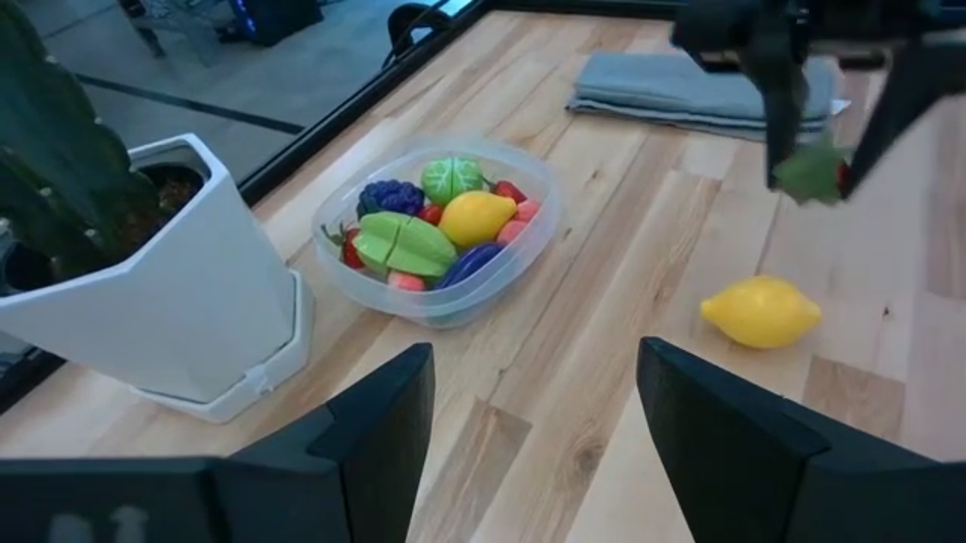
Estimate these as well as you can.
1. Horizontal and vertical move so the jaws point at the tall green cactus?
Left by 210 millimetres, then up by 33 millimetres
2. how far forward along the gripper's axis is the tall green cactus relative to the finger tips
Roughly 136 millimetres
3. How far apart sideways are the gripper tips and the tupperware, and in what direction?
Left by 47 millimetres
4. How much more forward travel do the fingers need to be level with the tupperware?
Roughly 250 millimetres
